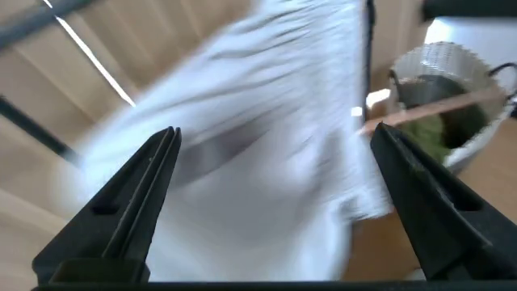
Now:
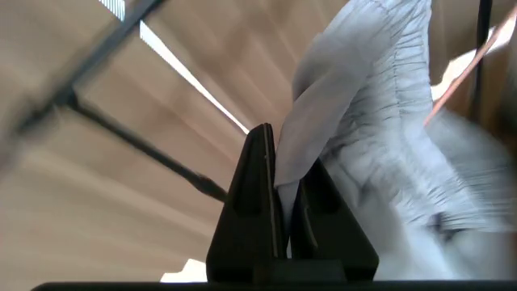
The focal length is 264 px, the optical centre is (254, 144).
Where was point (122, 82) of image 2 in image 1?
[27, 74]
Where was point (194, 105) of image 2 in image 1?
[111, 111]
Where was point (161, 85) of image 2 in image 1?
[76, 84]
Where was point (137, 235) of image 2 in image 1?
[15, 256]
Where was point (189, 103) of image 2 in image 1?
[106, 108]
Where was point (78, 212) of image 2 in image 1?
out of view
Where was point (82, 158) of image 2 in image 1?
out of view
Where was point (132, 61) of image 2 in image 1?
[43, 54]
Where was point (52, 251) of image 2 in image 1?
out of view
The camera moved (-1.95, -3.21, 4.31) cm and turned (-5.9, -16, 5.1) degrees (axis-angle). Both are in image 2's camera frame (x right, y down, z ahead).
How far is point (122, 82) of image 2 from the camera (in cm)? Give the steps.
In image 1: (27, 74)
Lens distortion: small
Corrected for the turn = (27, 74) rotated by (5.9, 16, -5.1) degrees = (123, 73)
Shift in y = 73 - 82 = -9 px, too small to triangulate
Estimated depth ≈ 64.7 cm
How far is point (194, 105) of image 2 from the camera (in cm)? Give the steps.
In image 1: (111, 111)
Lens distortion: small
Corrected for the turn = (111, 111) rotated by (5.9, 16, -5.1) degrees = (191, 96)
Shift in y = 96 - 105 = -9 px, too small to triangulate
Estimated depth ≈ 74.3 cm
